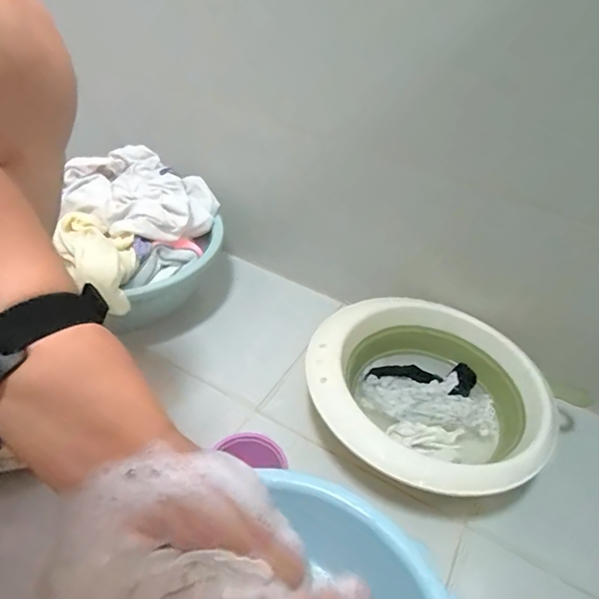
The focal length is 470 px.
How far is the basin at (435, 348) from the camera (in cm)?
62.1
